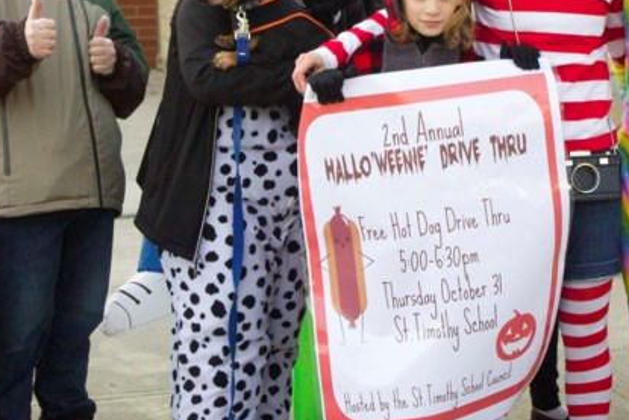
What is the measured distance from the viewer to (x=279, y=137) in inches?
177

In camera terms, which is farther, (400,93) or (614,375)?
(614,375)

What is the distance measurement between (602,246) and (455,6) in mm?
769

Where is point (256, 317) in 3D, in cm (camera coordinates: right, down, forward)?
(-15, 29, 454)

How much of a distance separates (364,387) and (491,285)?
0.42m

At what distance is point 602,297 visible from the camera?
14.9 ft

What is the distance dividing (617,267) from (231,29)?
1.21 metres

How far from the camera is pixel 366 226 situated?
14.0 ft

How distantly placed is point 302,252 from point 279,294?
13 cm

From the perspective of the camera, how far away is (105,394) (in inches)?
241

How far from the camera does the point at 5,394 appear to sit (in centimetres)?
476

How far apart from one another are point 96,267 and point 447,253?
3.76 ft

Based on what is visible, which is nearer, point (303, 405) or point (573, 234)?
point (573, 234)

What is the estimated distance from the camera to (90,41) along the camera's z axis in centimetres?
467

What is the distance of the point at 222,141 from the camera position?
14.6ft

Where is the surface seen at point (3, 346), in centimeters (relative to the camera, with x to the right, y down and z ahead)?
(-86, 38, 470)

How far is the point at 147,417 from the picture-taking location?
19.1 feet

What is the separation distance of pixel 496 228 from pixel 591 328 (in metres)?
0.43

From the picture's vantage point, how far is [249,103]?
433cm

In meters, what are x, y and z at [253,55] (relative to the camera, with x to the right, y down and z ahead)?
(-0.16, -0.40, 4.33)

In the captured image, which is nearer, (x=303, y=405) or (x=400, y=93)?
(x=400, y=93)
